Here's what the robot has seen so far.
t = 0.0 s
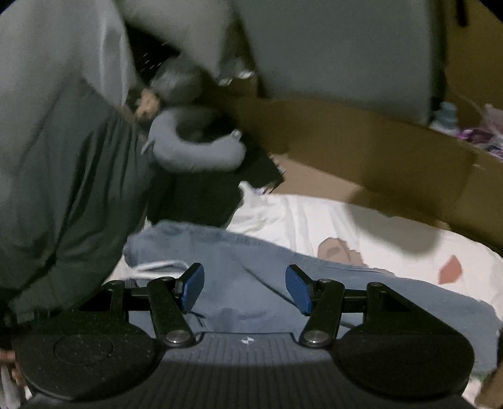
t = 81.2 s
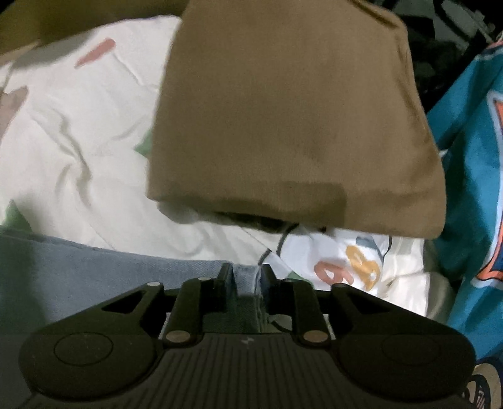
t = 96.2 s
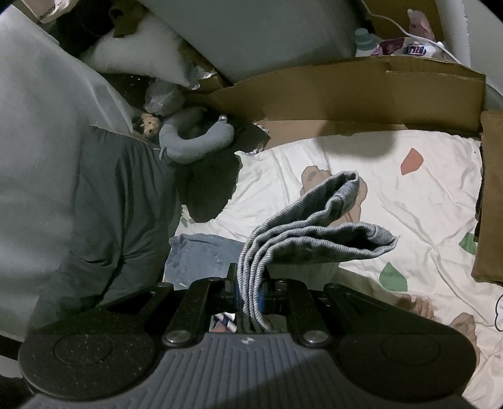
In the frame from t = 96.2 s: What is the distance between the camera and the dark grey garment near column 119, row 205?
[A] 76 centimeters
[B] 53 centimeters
A
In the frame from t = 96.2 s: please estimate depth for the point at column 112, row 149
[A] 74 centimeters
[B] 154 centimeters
A
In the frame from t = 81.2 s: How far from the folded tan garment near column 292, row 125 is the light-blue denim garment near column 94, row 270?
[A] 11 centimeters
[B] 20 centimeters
B
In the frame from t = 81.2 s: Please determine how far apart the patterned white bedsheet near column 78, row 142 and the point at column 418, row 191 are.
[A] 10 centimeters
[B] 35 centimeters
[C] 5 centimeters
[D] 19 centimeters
B
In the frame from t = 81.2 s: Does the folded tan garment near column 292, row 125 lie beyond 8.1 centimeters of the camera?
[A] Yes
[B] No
A
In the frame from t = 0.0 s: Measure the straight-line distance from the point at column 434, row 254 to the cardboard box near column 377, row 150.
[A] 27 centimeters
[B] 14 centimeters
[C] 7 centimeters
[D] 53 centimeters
A
